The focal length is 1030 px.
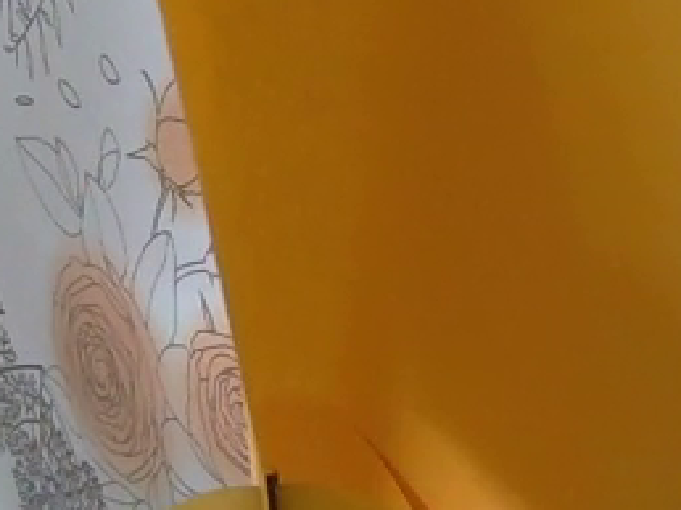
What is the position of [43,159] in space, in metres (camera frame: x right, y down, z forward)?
(-0.052, -0.017, 0.176)

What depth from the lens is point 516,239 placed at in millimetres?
91

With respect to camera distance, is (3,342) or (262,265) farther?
(3,342)

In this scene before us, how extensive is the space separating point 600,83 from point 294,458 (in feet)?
0.155

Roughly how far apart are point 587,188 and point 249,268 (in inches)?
1.36

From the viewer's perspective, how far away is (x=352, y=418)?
0.104 meters

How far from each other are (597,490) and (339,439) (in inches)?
0.99

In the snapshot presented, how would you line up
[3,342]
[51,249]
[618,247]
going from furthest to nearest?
1. [3,342]
2. [51,249]
3. [618,247]

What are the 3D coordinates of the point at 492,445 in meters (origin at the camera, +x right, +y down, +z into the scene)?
(0.014, 0.017, 0.098)

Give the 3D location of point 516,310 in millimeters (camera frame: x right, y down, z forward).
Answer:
(15, 5, 93)

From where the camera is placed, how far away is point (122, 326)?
6.60 inches

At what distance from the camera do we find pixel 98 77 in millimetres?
153

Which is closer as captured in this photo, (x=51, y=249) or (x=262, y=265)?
(x=262, y=265)

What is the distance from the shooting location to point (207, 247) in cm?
14.0

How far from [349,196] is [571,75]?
25 millimetres

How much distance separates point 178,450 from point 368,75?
3.43 inches

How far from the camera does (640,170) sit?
3.20 inches

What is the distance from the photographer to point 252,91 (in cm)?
9.9

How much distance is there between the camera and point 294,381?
10.3 cm

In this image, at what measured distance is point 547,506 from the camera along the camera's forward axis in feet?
0.316

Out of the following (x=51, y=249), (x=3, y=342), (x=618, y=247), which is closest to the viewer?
(x=618, y=247)
